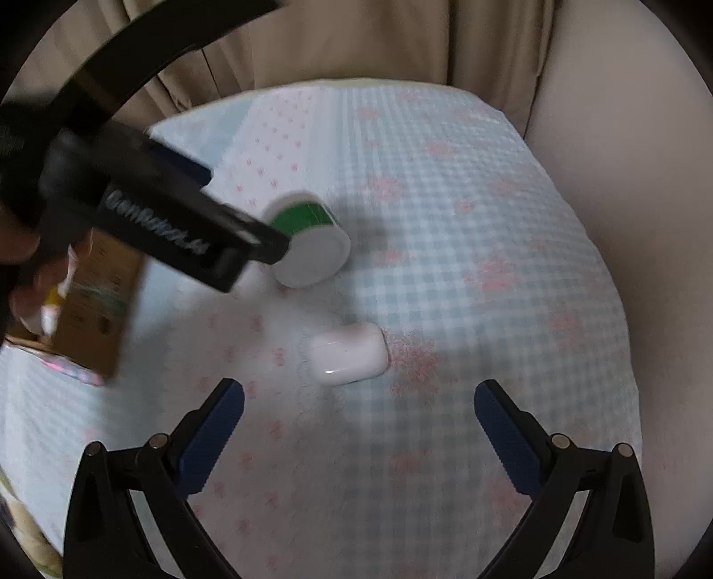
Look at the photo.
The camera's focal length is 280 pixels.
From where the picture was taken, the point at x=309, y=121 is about 37.6 centimetres away.
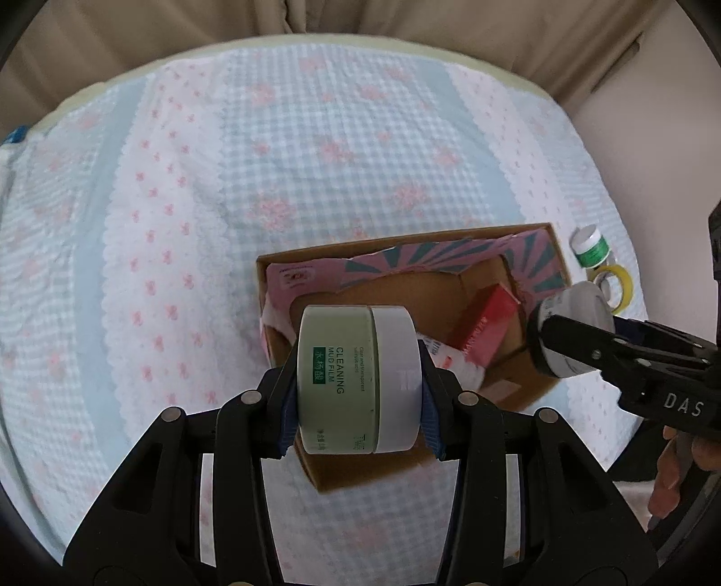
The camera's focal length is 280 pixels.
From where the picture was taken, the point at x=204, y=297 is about 24.9 centimetres away.
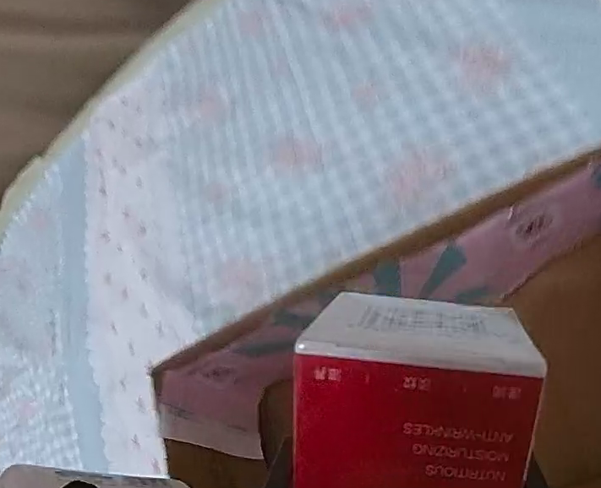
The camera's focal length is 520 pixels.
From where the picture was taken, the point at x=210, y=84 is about 53.9 centimetres away.
